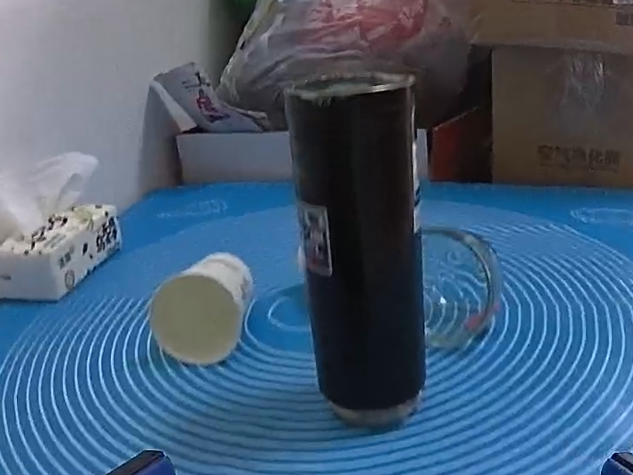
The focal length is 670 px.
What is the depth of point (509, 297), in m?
0.530
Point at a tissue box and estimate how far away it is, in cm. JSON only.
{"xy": [38, 264], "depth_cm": 54.3}
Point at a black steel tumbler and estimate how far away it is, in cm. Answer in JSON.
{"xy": [349, 128], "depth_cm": 30.5}
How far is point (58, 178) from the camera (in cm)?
59.3
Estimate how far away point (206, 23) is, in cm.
95.6
